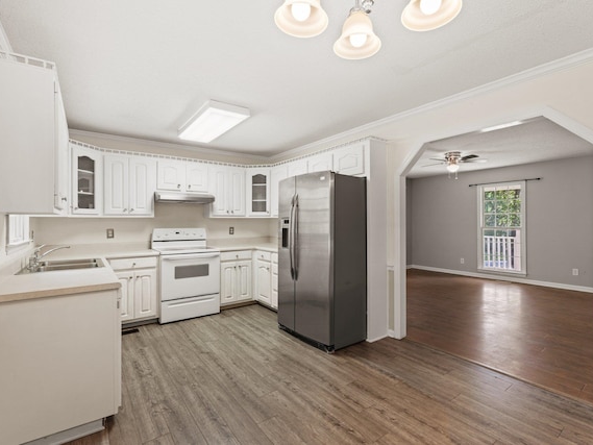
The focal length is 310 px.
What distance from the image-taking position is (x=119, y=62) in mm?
2370

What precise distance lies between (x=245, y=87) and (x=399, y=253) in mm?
2378

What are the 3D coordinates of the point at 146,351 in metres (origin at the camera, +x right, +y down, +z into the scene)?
(-1.53, 1.32, 3.16)

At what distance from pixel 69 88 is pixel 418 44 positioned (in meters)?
2.97

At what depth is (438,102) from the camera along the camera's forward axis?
3063 millimetres

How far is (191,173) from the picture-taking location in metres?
4.61

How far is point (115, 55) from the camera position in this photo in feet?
7.49

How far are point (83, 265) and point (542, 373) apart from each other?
4382 mm

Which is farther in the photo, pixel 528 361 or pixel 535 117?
pixel 528 361

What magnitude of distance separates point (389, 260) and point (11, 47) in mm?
3750

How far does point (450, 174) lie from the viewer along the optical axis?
765 centimetres

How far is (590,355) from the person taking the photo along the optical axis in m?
2.96

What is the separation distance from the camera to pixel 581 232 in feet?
18.8

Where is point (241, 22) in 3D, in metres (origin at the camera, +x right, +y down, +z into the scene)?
(-0.34, -1.22, 1.88)

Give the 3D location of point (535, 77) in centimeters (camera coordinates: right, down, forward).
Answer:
(192, -116, 243)

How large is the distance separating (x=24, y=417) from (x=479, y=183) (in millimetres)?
8232

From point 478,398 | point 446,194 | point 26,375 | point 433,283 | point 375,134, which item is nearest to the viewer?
point 26,375

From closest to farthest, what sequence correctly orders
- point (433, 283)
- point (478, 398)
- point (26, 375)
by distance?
point (26, 375), point (478, 398), point (433, 283)

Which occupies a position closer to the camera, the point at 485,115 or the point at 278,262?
the point at 485,115

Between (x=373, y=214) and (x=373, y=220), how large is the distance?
7 centimetres

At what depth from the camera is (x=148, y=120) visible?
144 inches

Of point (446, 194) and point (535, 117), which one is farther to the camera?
point (446, 194)

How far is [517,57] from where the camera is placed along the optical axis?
226 centimetres
